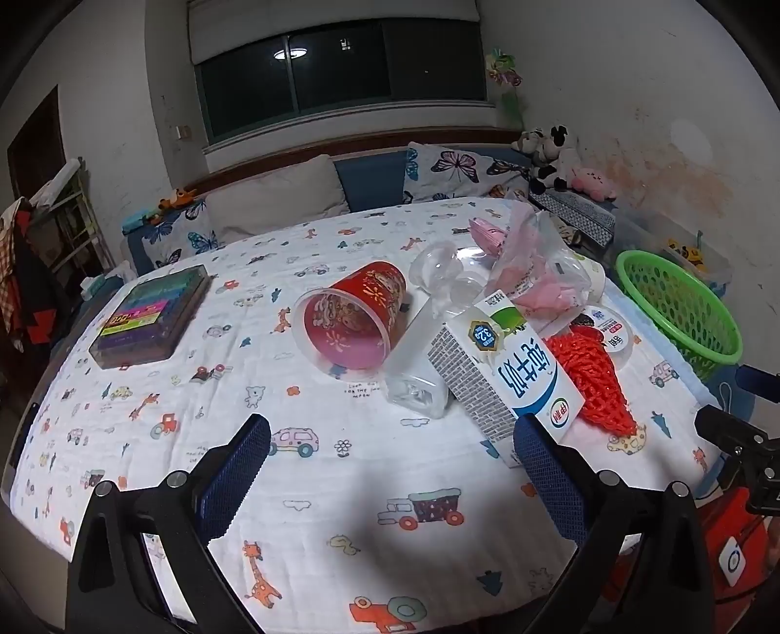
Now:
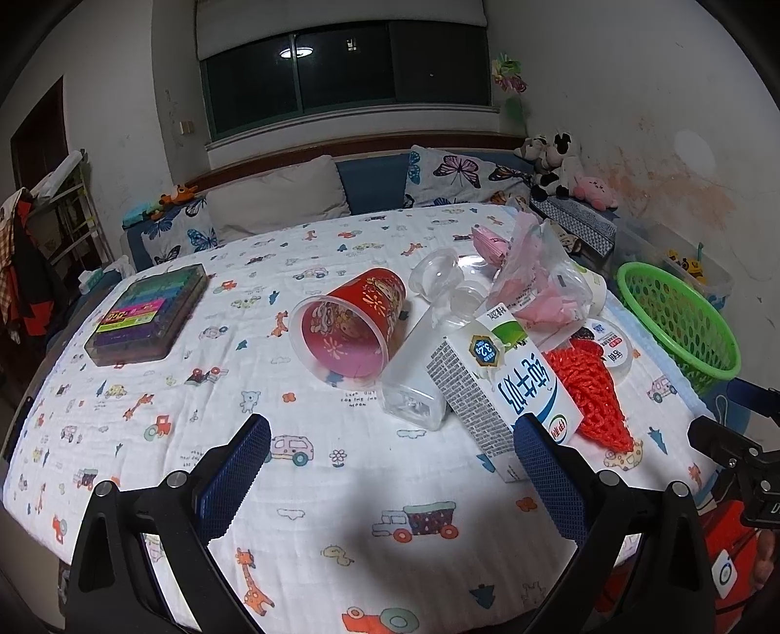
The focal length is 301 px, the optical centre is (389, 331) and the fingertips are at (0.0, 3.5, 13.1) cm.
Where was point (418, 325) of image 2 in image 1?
[418, 316]
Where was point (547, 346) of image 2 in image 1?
[547, 332]
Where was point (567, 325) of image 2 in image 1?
[566, 311]
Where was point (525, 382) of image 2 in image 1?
[525, 366]
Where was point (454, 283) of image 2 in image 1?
[453, 274]
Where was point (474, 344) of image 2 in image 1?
[473, 329]
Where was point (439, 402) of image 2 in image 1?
[441, 389]
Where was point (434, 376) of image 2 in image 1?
[435, 363]
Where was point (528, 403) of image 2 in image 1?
[528, 387]
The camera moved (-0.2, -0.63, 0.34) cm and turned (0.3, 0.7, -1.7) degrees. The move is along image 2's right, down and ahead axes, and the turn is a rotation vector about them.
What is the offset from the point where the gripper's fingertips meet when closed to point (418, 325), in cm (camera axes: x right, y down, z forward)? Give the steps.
Same point in image 1: (418, 316)
Lens distortion: small
Corrected for the turn = (418, 316) rotated by (-0.3, -0.7, 1.7) degrees = (415, 318)
Disparity in y = 318 − 325 = -7 px, too small to triangulate
Depth by eye ≈ 28.1 cm
Right of the camera = (x − centre x) × depth ÷ focal length = (418 − 389) × 28.1 ÷ 301 = 2.7 cm
Down from the camera = (y − centre y) × depth ÷ focal length = (325 − 331) × 28.1 ÷ 301 = -0.6 cm
Offset = (right, down, depth) − fingertips = (2.7, -0.6, 28.1) − (0.0, 3.5, 13.1) = (2.7, -4.1, 15.0) cm
Between the fingers? no
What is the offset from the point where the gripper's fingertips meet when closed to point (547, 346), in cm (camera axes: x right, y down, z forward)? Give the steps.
Same point in image 1: (547, 332)
Lens distortion: too large to triangulate
Depth by eye ≈ 24.2 cm
Right of the camera ≈ 14.2 cm
Down from the camera ≈ 1.3 cm
Offset = (right, down, depth) − fingertips = (14.2, 1.3, 24.2) − (0.0, 3.5, 13.1) = (14.2, -2.2, 11.1) cm
Between the fingers? no
